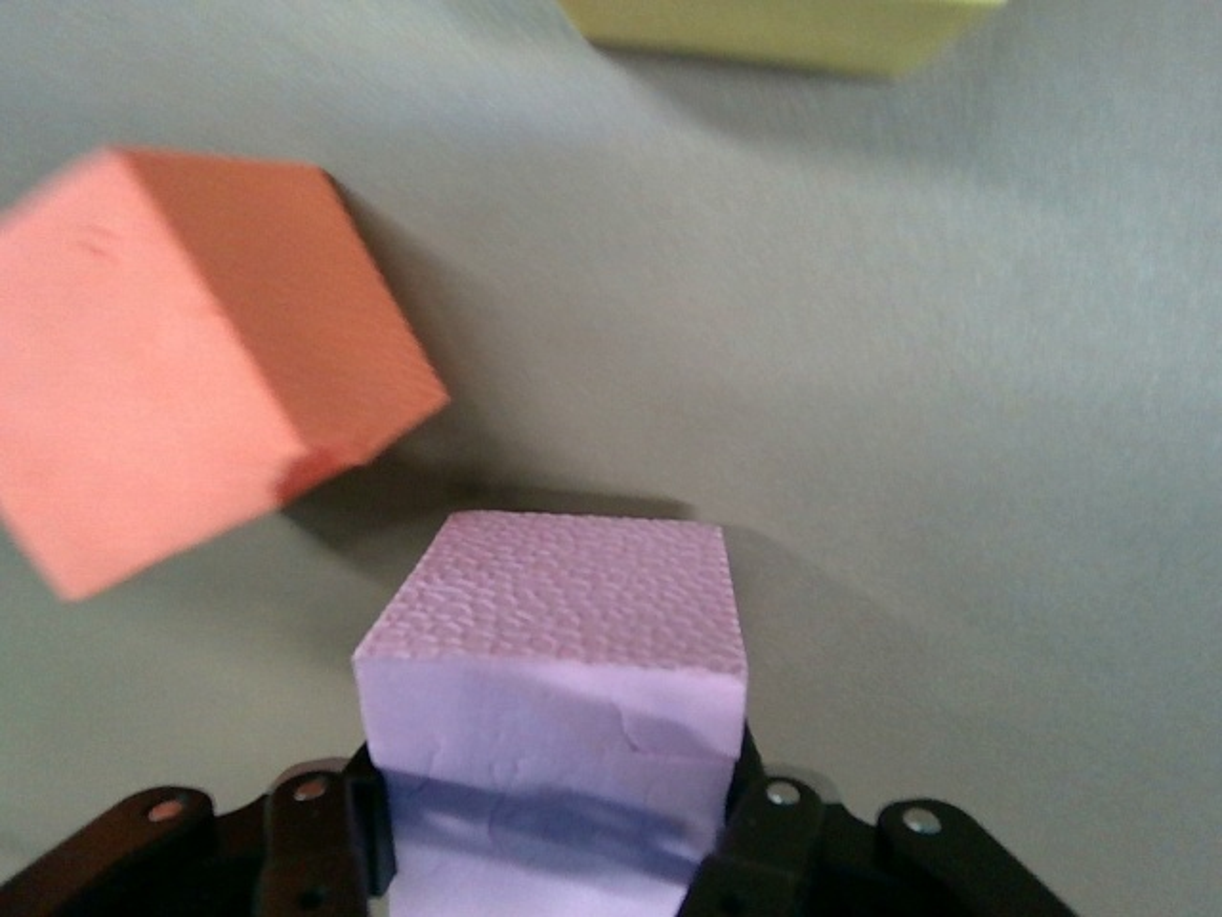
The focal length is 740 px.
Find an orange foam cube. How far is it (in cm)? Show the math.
Pixel: (210, 352)
Opposite edges: (76, 165), (255, 516)
Size in the image = √((255 − 76)² + (516 − 165)²) = 394 px
Actual size ≈ 5.9 cm
Distance = focal length × actual size ÷ size in the image = 740 × 5.9 ÷ 394 = 11.1 cm
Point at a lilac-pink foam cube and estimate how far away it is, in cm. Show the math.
Pixel: (554, 669)
Opposite edges: (363, 714), (743, 714)
Size in the image = 743 − 363 = 380 px
Actual size ≈ 5.8 cm
Distance = focal length × actual size ÷ size in the image = 740 × 5.8 ÷ 380 = 11.3 cm
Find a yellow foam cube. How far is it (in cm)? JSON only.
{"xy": [850, 37], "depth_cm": 11.8}
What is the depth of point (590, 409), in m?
0.173
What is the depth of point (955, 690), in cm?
18.3
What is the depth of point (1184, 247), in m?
0.146
